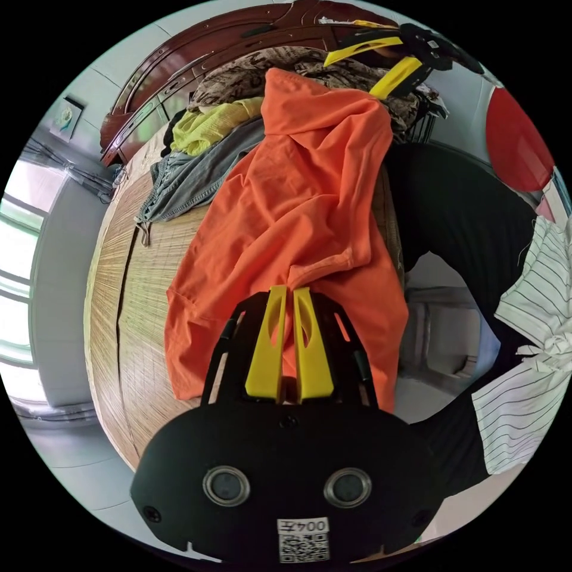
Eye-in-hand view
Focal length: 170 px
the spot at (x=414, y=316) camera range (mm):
591
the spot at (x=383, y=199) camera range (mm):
232
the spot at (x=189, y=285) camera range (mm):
266
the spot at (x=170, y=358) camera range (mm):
265
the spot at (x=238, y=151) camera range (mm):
253
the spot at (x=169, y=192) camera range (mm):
305
